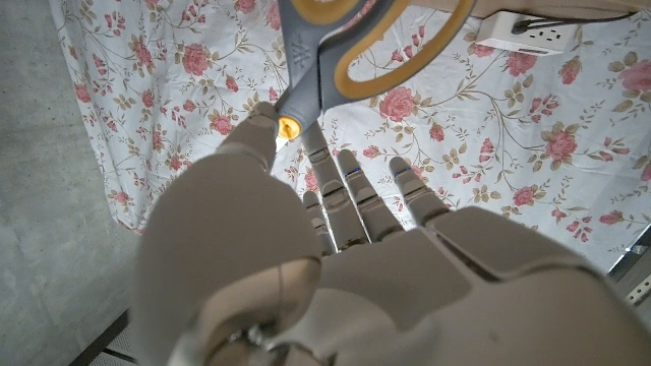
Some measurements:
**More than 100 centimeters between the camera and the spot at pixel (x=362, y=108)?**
No

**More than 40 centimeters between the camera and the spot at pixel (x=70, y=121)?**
Yes

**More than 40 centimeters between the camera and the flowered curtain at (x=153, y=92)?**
Yes

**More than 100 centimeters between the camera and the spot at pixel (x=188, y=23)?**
No

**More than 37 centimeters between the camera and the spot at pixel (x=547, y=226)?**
Yes

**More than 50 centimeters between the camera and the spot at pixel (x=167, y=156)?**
Yes

